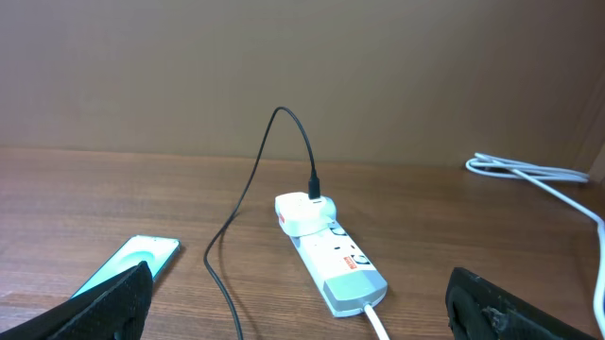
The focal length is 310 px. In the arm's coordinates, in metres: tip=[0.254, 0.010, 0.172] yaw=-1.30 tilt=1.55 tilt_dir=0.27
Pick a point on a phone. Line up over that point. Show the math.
Phone: pixel (154, 249)
Spot straight below the gripper: below the image
Gap right in the image ≈ -0.170 m
Gap up in the image ≈ 0.219 m
Image right, in the arm's axes = (cos(yaw), sin(yaw)) = (cos(-1.30), sin(-1.30)) = (0.267, -0.964)
Image up, in the arm's axes = (-sin(yaw), cos(yaw)) = (0.964, 0.267)
Move = gap right × image right + gap up × image up = -0.170 × (0.267, -0.964) + 0.219 × (0.964, 0.267) = (0.166, 0.222) m
Target = tip + move = (0.254, 0.010) + (0.166, 0.222) = (0.420, 0.232) m
Distance to move = √(0.166² + 0.222²) = 0.277 m
Lined up to begin with (within 0.02 m)? 0.277 ≥ 0.02, so no
